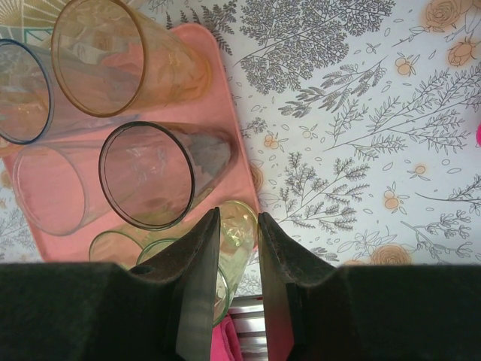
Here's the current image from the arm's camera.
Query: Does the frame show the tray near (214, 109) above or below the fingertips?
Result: above
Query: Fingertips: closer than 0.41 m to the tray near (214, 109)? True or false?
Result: true
